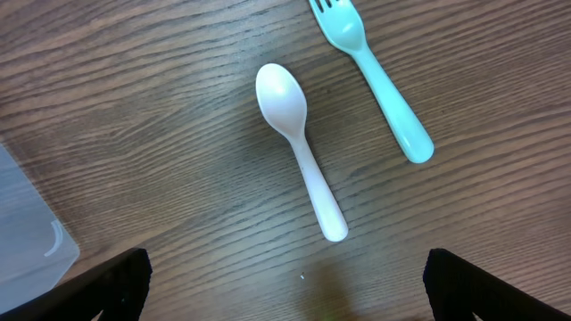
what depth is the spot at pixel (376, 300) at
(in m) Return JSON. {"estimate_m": 0.288}
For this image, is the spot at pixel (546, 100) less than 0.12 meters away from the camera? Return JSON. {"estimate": false}
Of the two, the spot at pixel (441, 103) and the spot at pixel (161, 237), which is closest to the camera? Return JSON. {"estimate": "spot at pixel (441, 103)"}
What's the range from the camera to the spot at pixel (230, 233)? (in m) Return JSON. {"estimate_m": 0.256}
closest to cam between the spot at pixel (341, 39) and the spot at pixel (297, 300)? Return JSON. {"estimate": "spot at pixel (341, 39)"}
